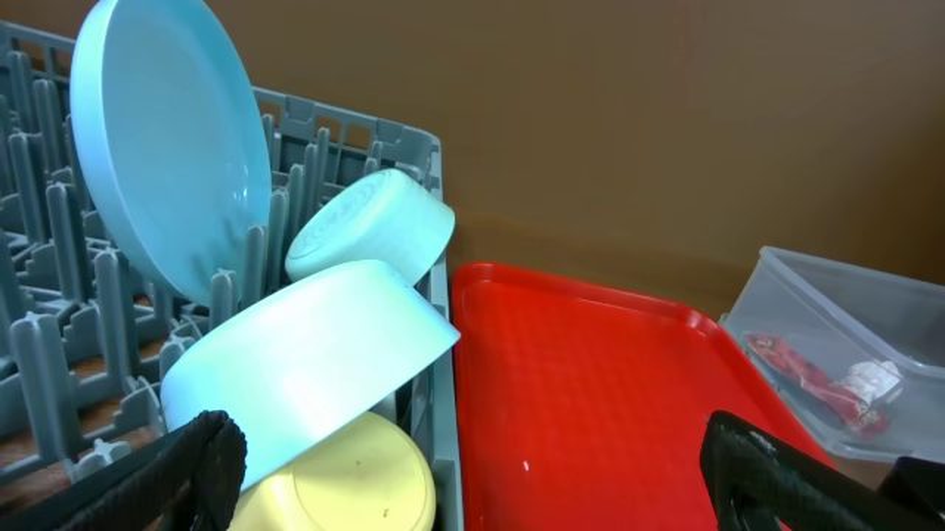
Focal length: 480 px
Robot, how far forward along the gripper's axis is the pale blue bowl at pixel [163, 102] from your fingertips in centimetres? Just the number.
21.0
In the wrist cam, what up/down offset separates the end effector's pointing axis from the pale blue bowl at pixel [163, 102] in centimetres?
up 3.8
How much left-right adjustment before the fingers are lined up with the pale blue bowl at pixel [163, 102] in centimetres?
left 17.4
